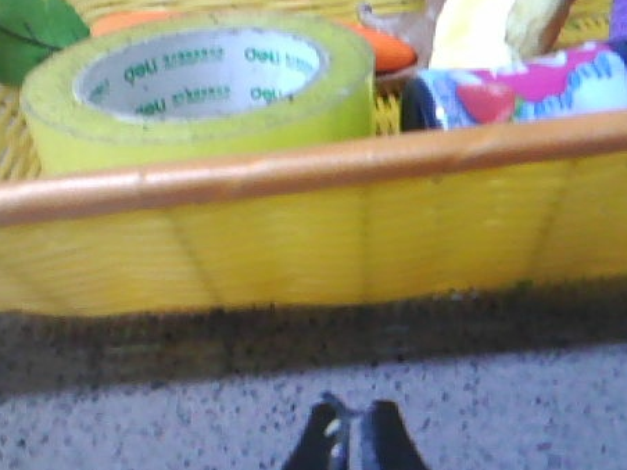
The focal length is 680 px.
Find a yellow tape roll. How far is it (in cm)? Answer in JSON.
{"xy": [236, 82], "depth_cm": 26.4}
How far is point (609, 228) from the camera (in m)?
0.169
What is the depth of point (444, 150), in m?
0.140
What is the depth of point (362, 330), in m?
0.216
